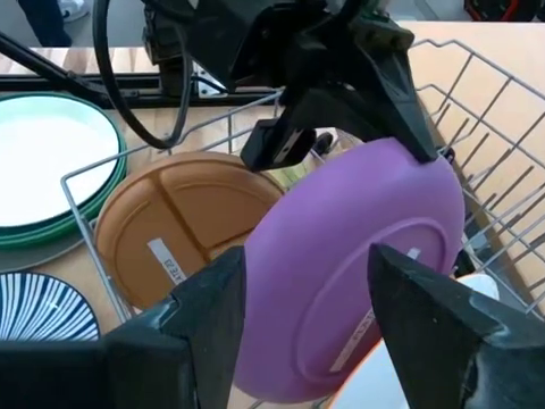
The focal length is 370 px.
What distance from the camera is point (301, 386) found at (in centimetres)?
21.0

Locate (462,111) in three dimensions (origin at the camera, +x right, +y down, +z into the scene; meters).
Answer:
(0.349, -0.170, 0.672)

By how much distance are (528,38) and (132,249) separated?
3.279 feet

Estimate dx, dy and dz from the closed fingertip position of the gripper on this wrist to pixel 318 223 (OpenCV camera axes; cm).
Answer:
(1.1, -1.0, 5.6)

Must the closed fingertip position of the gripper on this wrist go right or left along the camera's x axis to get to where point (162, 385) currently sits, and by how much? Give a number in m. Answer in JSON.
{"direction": "left", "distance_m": 0.024}

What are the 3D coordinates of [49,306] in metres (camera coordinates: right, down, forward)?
(-0.251, 0.114, 0.410)

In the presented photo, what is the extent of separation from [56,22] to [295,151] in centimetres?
167.4

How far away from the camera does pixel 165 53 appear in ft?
1.79

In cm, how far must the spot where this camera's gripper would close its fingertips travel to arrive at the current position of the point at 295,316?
7.9

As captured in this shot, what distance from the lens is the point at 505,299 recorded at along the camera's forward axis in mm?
471

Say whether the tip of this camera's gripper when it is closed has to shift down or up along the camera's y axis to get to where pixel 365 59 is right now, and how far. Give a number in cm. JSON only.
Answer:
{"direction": "up", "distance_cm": 9.4}

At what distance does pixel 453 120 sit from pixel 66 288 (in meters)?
0.66

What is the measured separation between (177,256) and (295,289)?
0.18 metres

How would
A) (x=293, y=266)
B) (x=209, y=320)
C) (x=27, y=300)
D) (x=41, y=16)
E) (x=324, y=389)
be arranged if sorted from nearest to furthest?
(x=209, y=320) < (x=293, y=266) < (x=324, y=389) < (x=27, y=300) < (x=41, y=16)

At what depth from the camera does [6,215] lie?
0.43m

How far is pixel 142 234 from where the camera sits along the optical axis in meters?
0.30

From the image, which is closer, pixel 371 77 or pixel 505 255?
pixel 371 77

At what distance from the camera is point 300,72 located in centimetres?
21.6

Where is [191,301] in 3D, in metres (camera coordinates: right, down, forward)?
(-0.015, 0.019, 0.070)

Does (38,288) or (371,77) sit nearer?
(371,77)

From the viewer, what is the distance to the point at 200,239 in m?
0.32

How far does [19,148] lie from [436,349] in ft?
1.91

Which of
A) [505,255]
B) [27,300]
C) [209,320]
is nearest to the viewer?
[209,320]

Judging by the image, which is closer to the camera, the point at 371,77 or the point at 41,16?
the point at 371,77

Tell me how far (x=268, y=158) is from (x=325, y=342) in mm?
133

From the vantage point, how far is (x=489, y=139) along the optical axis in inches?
25.09

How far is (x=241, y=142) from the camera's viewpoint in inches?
23.05
